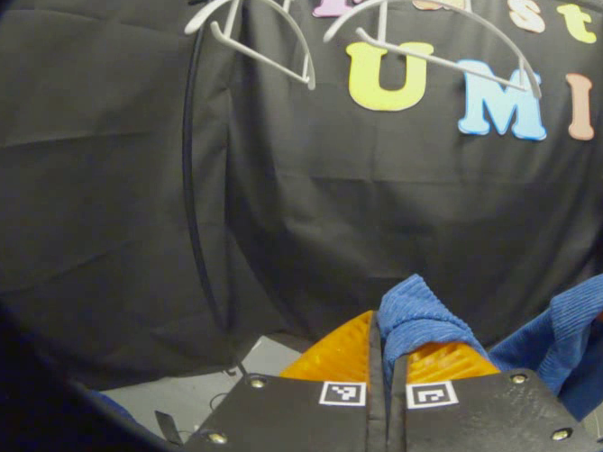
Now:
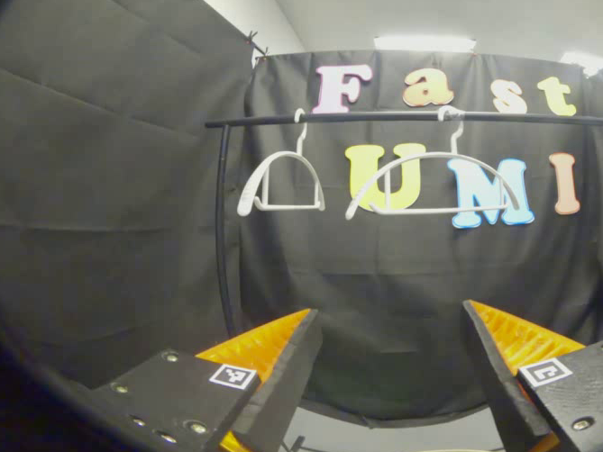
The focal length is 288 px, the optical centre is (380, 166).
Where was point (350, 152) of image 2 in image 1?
[351, 49]
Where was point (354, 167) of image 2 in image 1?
[355, 63]
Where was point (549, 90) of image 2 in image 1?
[569, 15]
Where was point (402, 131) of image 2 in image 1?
[410, 29]
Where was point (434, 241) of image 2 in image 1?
[437, 147]
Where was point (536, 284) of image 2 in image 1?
[545, 210]
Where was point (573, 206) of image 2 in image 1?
[587, 133]
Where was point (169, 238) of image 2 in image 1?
[151, 143]
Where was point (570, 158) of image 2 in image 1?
[587, 81]
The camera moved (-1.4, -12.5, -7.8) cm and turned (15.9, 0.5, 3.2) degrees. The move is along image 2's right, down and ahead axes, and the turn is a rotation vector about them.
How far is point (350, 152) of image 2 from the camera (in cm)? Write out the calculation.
Same point in image 1: (351, 49)
Lens distortion: too large to triangulate
Depth by eye ≈ 115.3 cm
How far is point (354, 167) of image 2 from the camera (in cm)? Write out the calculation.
Same point in image 1: (355, 63)
Lens distortion: too large to triangulate
Depth by eye ≈ 112.5 cm
